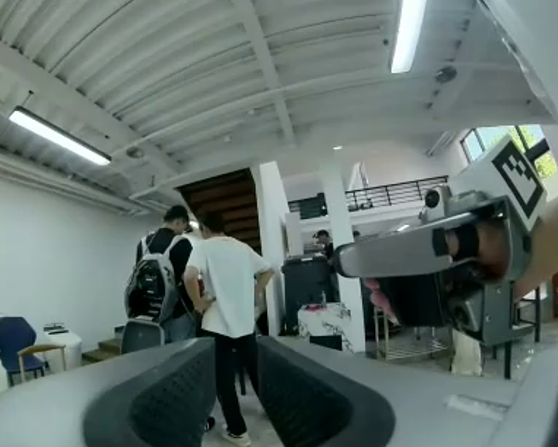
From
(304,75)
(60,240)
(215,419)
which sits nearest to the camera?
(215,419)

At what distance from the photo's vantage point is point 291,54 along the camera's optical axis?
5.293 ft

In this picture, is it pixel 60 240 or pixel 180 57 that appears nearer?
pixel 180 57

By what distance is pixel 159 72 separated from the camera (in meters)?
1.440

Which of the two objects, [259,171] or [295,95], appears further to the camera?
[259,171]

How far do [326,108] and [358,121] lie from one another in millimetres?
502

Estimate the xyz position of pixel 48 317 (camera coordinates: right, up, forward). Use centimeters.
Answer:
(-295.8, -125.8, 180.1)

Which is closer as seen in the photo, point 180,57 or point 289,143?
point 180,57

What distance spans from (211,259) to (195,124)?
1.636m

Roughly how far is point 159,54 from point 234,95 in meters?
0.785

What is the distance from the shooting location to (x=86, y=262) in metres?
2.612

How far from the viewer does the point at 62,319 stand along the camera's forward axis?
1989 mm

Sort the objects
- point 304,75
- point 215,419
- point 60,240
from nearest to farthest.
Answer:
1. point 215,419
2. point 304,75
3. point 60,240

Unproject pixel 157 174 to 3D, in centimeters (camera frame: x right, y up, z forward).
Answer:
(-167.9, 70.3, 273.7)

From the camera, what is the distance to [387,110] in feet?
7.990

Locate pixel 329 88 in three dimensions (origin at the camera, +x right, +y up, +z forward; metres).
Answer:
(0.526, 1.318, 1.998)

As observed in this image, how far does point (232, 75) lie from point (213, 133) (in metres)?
0.819

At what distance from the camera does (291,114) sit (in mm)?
2309

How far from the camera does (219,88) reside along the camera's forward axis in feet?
5.880

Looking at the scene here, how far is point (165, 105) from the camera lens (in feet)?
5.878

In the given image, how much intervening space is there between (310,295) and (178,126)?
2.364 meters

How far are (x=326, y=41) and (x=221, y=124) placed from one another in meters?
1.334

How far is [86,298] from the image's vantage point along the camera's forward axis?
8.112ft
